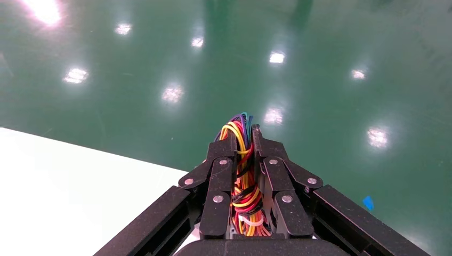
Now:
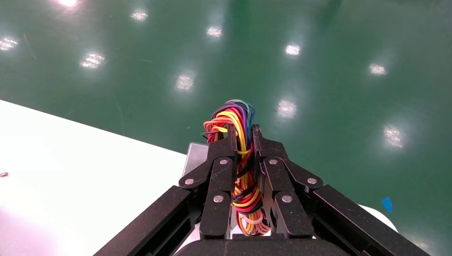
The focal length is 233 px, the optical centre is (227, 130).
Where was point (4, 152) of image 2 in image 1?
out of view
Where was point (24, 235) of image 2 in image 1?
out of view
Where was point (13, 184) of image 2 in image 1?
out of view
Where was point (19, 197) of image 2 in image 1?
out of view
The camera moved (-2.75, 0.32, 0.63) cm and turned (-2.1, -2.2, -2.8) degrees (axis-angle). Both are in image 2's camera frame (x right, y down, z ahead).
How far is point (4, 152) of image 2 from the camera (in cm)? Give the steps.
Match in image 1: out of view, so can't triangulate
Depth ≈ 40.1 cm
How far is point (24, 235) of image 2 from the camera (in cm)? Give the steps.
Match in image 1: out of view, so can't triangulate
Depth ≈ 34.3 cm
